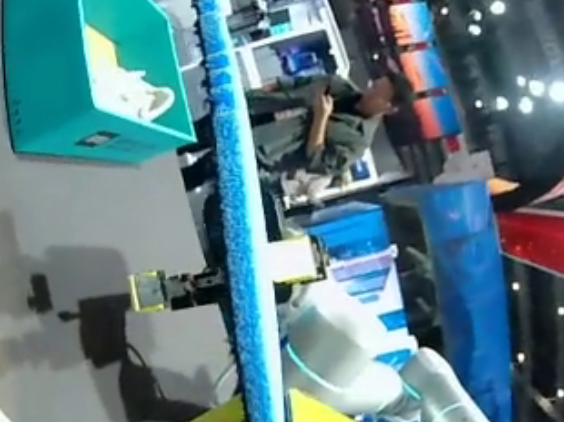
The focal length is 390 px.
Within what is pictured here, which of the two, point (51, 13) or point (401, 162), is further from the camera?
point (401, 162)

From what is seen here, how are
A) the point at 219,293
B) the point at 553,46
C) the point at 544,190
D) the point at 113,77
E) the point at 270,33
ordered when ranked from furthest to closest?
the point at 270,33, the point at 544,190, the point at 553,46, the point at 113,77, the point at 219,293

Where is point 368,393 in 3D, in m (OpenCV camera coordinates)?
(0.133, 0.279, 0.534)

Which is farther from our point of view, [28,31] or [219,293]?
[28,31]

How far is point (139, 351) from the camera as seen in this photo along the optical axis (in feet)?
1.882

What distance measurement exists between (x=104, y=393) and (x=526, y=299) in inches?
255.25

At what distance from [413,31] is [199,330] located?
20.939 feet

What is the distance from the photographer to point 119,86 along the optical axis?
1.760 feet

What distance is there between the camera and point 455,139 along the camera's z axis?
587.8cm

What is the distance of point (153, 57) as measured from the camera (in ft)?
2.405

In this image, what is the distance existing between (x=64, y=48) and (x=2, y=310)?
1.012ft

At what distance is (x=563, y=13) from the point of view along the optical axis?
134.61 inches

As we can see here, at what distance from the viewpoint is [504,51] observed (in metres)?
4.624

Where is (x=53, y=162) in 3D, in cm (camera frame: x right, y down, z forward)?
(-32.7, -7.7, 48.3)

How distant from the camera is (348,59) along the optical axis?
233.04 inches

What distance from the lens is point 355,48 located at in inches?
231.25

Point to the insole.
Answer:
(235, 255)

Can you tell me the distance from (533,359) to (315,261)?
22.374 feet
